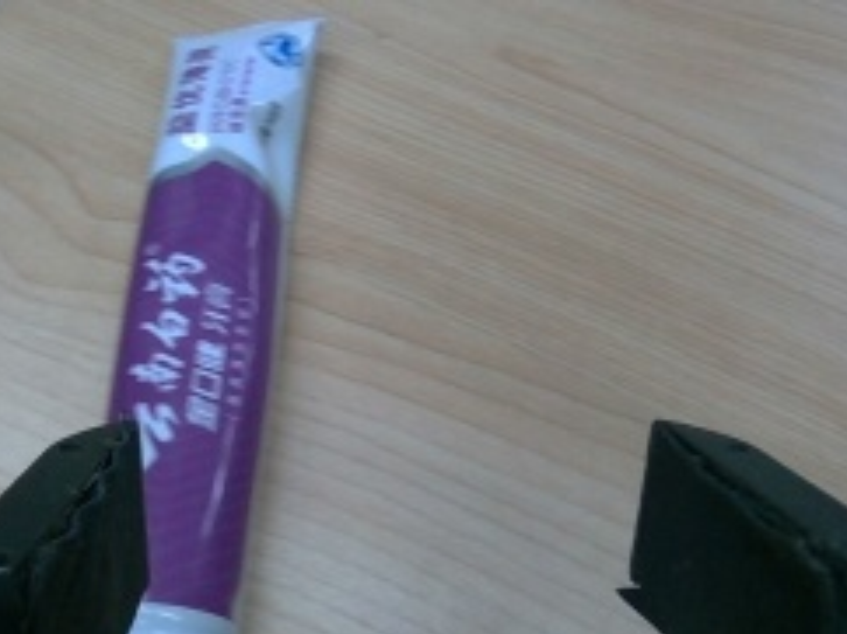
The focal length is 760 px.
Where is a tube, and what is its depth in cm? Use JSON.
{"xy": [190, 373], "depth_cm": 15.6}
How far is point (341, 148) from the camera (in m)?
0.210
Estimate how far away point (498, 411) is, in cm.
17.6
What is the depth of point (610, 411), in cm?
17.6
